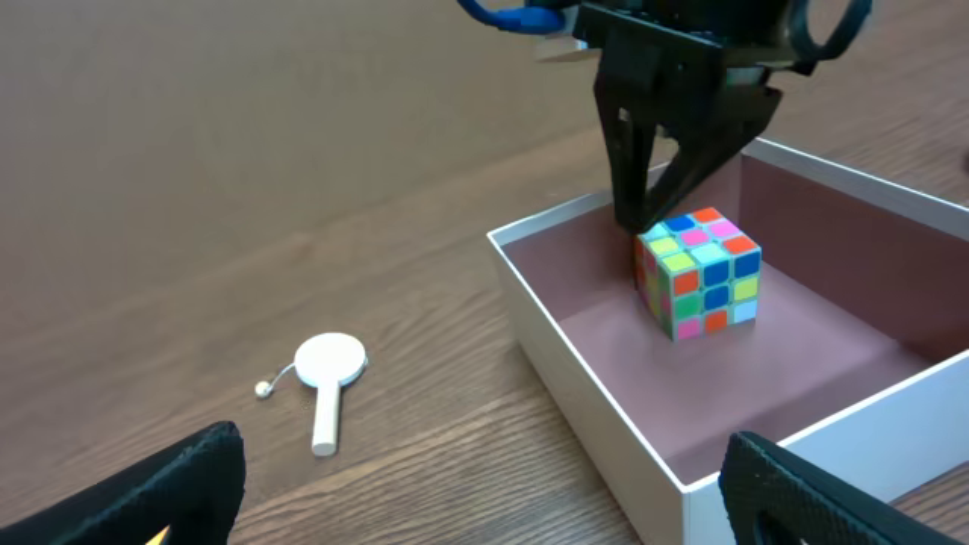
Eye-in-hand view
Tell me whether the wooden handle at x=327, y=388 is left or right of the end effector.
A. left
B. right
Answer: A
How far is the fingertip position from the colour cube at x=698, y=258?
A. 9.0cm
B. 14.4cm
C. 22.9cm
D. 36.6cm
Answer: C
if the hand moves 10cm straight ahead, does it still fall short of the wooden handle at x=327, y=388
A. No
B. Yes
Answer: B
